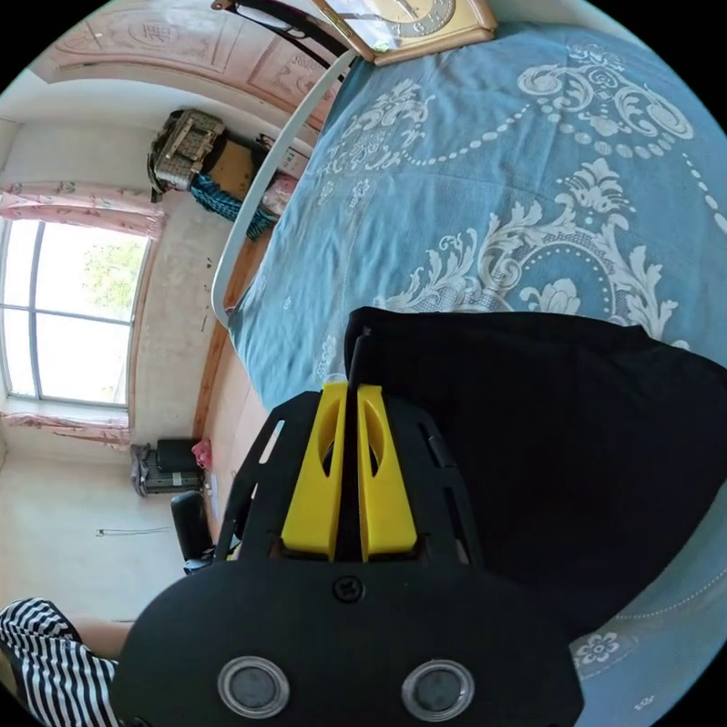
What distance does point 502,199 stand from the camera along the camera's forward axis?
0.819 ft

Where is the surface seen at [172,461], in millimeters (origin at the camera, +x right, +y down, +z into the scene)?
(-2713, 1320, 2817)

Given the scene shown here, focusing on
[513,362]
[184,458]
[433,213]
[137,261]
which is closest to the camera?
[513,362]

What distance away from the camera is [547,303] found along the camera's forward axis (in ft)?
0.692

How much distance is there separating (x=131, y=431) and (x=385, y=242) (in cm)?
430.6

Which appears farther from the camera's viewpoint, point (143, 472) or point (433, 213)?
point (143, 472)

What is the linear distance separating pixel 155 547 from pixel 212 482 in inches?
48.77

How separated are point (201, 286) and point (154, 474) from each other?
265.5 centimetres

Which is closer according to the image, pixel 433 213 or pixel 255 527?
pixel 255 527

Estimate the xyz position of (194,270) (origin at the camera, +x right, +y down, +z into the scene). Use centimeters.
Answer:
(-194.8, -114.7, 251.3)

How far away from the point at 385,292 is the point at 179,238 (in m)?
3.080

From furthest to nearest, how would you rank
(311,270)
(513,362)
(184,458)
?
(184,458) > (311,270) > (513,362)

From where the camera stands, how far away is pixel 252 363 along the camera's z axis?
0.659m

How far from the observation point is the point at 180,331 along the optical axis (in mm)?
2744

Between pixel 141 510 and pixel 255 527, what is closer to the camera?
pixel 255 527

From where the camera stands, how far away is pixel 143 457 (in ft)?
8.632

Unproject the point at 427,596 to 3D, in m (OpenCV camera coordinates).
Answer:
(0.014, 0.048, 0.038)

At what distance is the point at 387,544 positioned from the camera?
0.180 feet

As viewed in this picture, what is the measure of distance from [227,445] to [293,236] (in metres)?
2.831

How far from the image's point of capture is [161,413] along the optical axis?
9.698ft

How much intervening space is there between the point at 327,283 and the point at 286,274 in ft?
0.623

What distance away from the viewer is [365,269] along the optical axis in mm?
400

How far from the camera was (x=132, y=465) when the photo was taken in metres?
2.505
